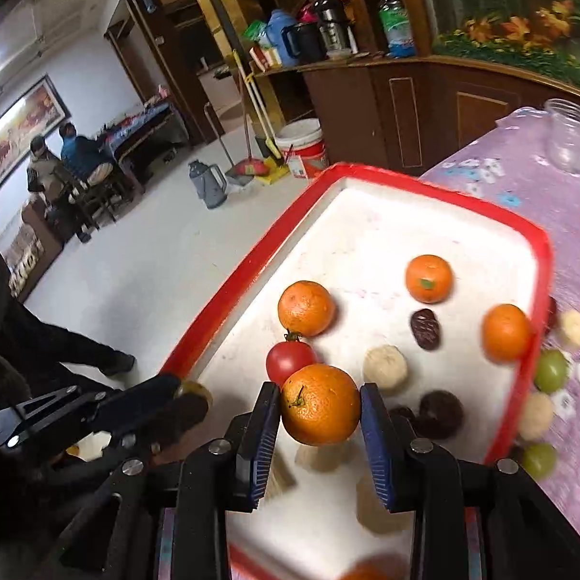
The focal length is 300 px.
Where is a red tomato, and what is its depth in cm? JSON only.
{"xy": [290, 356], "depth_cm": 16.8}
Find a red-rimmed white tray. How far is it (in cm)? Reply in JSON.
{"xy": [351, 234], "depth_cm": 24.2}
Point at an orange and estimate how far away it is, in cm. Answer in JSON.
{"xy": [319, 397], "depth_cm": 10.9}
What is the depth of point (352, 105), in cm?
113.0
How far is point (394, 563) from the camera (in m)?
0.117
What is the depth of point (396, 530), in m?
0.114
